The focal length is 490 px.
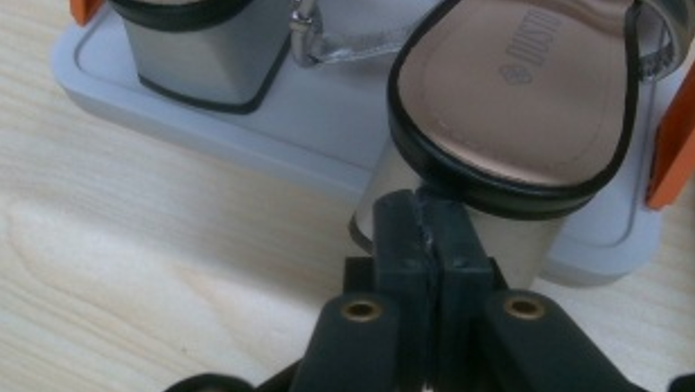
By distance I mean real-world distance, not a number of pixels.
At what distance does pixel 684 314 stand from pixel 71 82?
23.8 cm

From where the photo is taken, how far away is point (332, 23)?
0.665 ft

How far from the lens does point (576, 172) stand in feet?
0.25

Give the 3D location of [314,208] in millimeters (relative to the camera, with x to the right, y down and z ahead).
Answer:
(-12, 5, 180)

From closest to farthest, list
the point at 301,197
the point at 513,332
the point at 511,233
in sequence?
the point at 513,332 → the point at 511,233 → the point at 301,197

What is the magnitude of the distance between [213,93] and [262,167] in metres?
0.03

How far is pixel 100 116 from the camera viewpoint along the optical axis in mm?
198

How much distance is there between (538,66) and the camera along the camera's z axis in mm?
89

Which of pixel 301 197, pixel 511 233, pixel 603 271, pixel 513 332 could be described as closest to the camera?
pixel 513 332

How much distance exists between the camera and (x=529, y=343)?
61 millimetres

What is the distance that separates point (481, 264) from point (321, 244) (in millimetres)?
106

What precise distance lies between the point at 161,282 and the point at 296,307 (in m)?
0.05

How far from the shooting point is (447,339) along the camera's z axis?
74mm

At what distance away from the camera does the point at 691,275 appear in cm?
16.4

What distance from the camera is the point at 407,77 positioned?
0.09 meters

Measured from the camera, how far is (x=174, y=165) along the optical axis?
18.9cm

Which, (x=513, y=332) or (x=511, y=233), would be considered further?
(x=511, y=233)

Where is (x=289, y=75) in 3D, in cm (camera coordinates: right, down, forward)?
(-2.2, -4.8, 19.5)

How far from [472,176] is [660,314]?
12.6 centimetres

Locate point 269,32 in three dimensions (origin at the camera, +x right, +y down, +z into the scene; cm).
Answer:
(-2.8, -6.0, 18.1)

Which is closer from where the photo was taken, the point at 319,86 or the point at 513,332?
the point at 513,332

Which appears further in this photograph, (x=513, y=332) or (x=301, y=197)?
(x=301, y=197)

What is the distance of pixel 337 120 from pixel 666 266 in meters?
0.13
